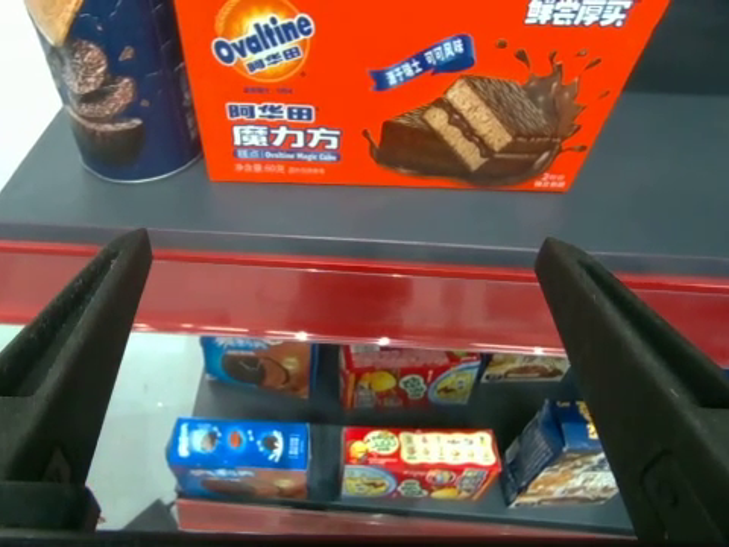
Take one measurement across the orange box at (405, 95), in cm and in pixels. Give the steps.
True size ≈ 17.7 cm
Edge pixels: (195, 95), (618, 95)
Size in the image = 618 - 195 = 423 px
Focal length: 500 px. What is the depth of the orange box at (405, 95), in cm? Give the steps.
Depth = focal length * true size / size in the image = 500 * 17.7 / 423 = 20.9 cm
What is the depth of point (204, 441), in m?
0.492
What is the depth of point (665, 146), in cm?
26.7
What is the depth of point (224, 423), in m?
0.501
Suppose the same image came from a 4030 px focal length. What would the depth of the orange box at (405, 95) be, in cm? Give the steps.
Depth = focal length * true size / size in the image = 4030 * 17.7 / 423 = 168.6 cm
